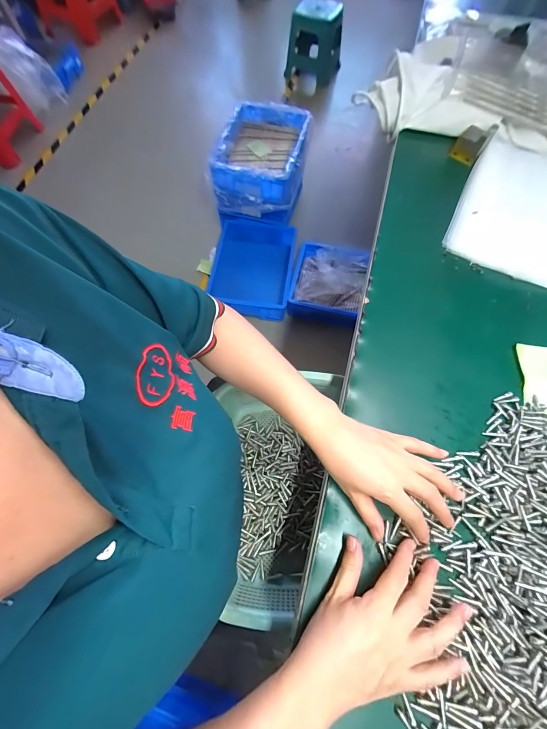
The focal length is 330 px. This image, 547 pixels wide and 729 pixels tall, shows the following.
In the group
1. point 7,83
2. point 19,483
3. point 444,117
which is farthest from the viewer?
point 7,83

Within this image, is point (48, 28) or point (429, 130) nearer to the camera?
point (429, 130)

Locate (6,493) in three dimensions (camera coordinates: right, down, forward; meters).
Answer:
(-0.128, 0.062, 0.157)

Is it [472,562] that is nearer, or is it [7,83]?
[472,562]

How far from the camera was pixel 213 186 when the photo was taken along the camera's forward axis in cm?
118.3

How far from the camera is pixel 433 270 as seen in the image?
1.590 feet

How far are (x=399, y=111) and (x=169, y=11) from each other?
1795mm

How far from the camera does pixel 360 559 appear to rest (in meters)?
0.314

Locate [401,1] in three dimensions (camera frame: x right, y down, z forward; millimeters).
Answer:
(622, -1758, 1588)

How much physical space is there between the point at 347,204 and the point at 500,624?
168.9 cm

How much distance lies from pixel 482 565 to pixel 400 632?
0.113 meters

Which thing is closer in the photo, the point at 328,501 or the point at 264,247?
the point at 328,501

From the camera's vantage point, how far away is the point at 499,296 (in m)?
0.464

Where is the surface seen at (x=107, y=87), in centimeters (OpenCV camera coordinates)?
(-83.0, -138.3, 163.8)

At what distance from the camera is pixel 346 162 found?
5.055ft

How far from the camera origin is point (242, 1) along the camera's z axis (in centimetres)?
175.8

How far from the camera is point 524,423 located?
1.246ft

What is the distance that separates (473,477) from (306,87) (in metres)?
2.035

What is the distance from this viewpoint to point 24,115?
1411 millimetres

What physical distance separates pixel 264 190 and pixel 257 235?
21.4 centimetres

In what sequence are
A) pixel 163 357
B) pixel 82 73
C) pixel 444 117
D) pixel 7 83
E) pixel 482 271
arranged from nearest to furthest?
pixel 163 357
pixel 482 271
pixel 444 117
pixel 7 83
pixel 82 73

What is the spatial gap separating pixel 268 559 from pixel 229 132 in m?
1.317

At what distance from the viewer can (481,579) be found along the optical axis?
319 millimetres
